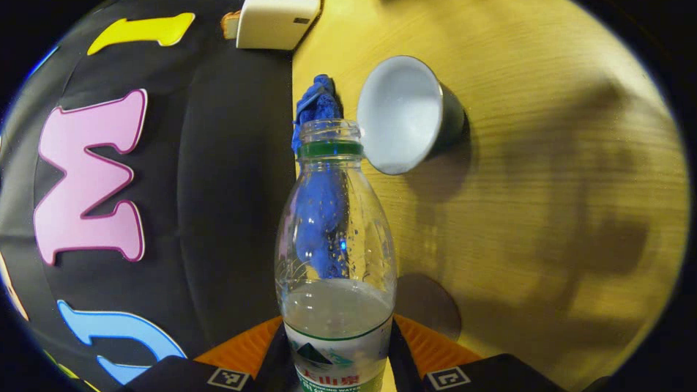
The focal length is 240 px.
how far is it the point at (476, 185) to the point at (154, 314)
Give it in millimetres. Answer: Approximately 534 millimetres.
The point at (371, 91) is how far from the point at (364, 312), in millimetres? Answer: Approximately 150 millimetres.
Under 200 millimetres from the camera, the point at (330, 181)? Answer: Yes.
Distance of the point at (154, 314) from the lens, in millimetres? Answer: Approximately 271 millimetres.
